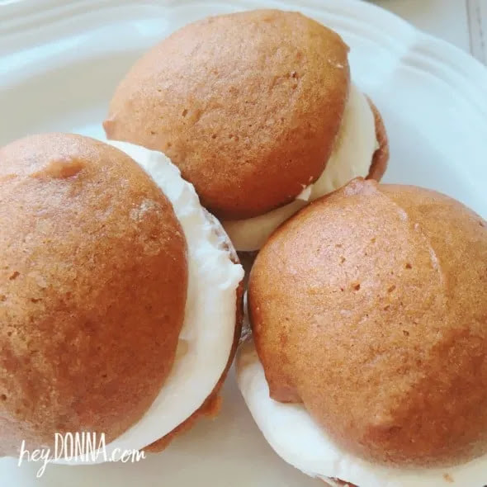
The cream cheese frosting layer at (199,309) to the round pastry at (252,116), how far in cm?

distance from the cream cheese frosting layer at (199,309) to the round pastry at (252,116) is roughly 5.3 centimeters

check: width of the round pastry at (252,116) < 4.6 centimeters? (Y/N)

N.

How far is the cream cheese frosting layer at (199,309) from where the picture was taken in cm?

Relative to the camera, the cream cheese frosting layer at (199,309) sits at a depth of 22.1 centimeters.

